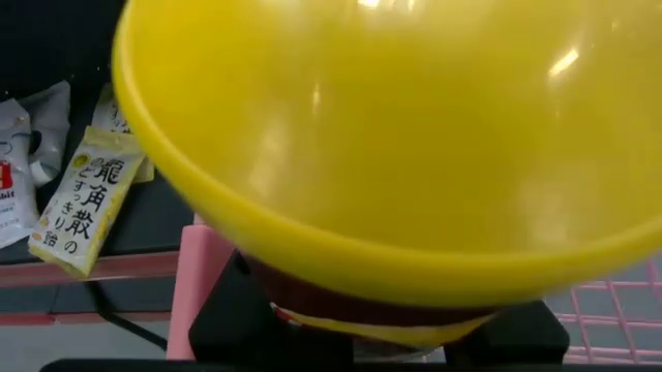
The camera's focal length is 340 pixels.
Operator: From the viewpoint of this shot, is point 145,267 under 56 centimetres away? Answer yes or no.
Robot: yes
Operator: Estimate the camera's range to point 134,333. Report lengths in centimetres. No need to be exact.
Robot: 89 centimetres
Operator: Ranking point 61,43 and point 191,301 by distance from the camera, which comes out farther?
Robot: point 61,43
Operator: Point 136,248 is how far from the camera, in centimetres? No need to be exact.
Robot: 42 centimetres
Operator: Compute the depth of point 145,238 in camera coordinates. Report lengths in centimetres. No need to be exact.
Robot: 43 centimetres
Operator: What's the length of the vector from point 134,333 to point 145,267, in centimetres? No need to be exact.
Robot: 60 centimetres
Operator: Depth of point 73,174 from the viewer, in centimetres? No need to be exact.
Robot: 46 centimetres
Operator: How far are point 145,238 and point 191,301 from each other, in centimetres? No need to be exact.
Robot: 34 centimetres
